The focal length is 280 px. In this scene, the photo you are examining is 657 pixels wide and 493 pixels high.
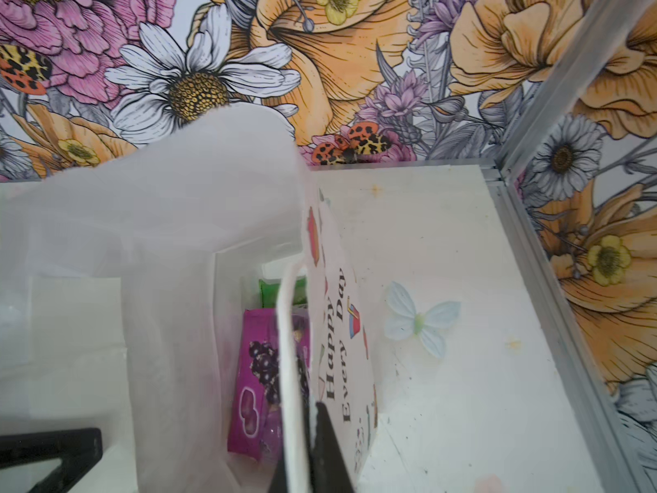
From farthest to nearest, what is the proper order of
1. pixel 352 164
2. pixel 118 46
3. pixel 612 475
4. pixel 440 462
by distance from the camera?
pixel 352 164 → pixel 118 46 → pixel 612 475 → pixel 440 462

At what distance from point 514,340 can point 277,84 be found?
1.619 ft

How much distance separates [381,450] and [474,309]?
0.22 meters

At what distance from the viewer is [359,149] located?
558 millimetres

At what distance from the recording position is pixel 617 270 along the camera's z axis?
39.4 centimetres

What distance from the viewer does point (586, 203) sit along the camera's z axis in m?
0.44

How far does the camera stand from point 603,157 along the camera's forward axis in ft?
1.37

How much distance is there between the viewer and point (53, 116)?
0.46 m

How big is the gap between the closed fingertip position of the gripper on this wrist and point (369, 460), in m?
0.29

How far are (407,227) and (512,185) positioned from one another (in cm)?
26.1

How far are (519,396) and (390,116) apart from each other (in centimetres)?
43.6

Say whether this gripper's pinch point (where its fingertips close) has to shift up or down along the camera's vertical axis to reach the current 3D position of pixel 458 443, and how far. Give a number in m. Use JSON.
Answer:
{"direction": "down", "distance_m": 0.162}

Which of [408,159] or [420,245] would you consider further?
[408,159]

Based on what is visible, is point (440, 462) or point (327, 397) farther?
point (440, 462)

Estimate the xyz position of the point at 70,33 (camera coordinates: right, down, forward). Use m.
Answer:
(-0.356, -0.275, 0.370)

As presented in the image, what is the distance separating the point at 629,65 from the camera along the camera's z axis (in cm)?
38.7

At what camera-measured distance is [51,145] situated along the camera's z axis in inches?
19.83

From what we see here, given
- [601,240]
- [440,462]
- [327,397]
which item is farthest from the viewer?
[601,240]

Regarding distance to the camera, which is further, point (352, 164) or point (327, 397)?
point (352, 164)

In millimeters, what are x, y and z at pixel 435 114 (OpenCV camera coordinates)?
(184, -214, 508)

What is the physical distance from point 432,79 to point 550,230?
0.31 m

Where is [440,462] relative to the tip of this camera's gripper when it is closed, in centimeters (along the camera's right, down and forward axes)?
(13.6, 17.8, 22.5)

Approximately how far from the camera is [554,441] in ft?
1.08

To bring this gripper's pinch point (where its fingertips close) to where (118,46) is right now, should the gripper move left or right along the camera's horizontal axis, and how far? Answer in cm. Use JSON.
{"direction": "left", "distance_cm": 29.1}

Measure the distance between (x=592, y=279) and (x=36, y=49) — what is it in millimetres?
858

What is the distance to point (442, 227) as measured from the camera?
0.48 metres

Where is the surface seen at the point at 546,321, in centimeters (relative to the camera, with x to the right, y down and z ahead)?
(31.0, 10.0, 41.2)
